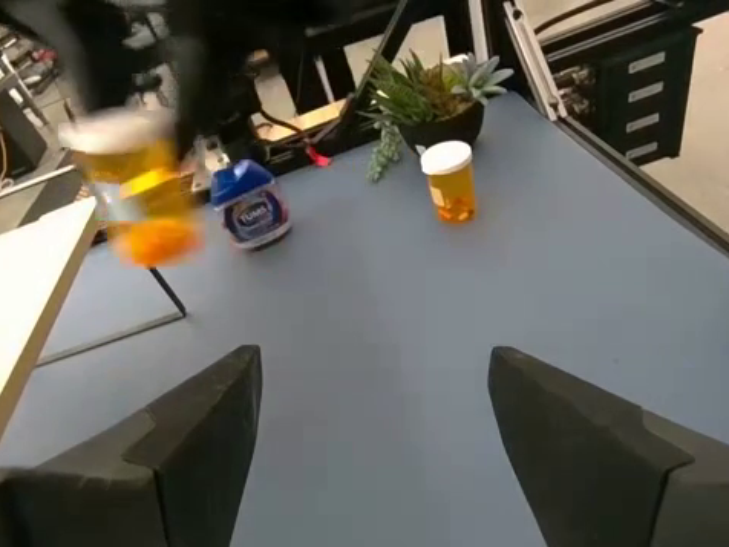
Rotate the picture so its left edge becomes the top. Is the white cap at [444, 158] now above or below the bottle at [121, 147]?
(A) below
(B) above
(A)

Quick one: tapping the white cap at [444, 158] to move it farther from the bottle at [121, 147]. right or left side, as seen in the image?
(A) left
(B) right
(A)

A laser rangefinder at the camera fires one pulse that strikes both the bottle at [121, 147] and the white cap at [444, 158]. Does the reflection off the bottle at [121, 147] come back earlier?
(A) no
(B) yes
(B)

